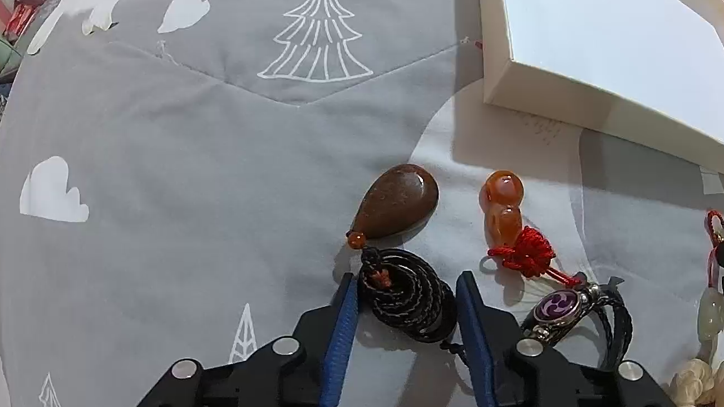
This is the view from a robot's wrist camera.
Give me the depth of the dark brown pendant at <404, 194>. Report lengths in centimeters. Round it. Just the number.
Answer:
13
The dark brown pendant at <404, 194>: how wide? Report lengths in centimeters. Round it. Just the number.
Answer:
2
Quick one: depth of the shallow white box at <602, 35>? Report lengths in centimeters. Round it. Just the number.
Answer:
18
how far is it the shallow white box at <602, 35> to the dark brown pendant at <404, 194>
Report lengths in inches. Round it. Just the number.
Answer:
7
